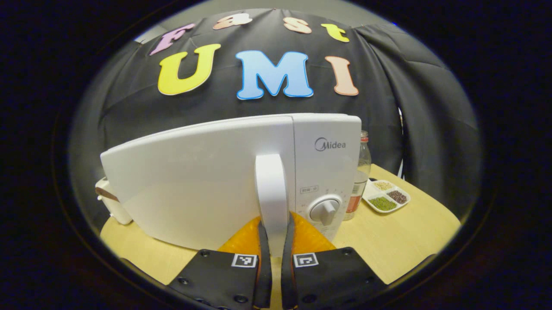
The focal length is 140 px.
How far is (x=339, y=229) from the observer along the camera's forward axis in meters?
0.253

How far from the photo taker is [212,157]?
11.0 centimetres

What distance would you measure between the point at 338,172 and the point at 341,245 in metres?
0.220

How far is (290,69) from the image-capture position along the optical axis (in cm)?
55.2

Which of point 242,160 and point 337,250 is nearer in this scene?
point 337,250

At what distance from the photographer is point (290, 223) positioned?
10.9 centimetres

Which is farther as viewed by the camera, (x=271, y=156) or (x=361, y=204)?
(x=361, y=204)

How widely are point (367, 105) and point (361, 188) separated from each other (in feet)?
2.331

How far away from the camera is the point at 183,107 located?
1.648 feet

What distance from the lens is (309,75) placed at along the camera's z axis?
579 millimetres

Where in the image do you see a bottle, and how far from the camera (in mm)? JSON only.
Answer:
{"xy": [361, 172], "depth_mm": 222}

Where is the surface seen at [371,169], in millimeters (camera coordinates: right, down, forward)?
(414, 61, 490)

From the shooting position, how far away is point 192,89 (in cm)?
48.5

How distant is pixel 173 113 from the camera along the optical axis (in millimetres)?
492

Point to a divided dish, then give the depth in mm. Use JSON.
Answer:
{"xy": [385, 195], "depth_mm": 304}

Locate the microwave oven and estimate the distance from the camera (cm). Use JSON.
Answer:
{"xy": [206, 180], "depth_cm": 11.7}

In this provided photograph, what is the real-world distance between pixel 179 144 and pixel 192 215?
0.314 feet

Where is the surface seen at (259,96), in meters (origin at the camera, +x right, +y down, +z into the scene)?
(-0.077, -0.318, 0.578)

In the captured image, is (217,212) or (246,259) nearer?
(246,259)

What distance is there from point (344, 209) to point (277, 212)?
112 mm

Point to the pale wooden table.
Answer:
[401,240]
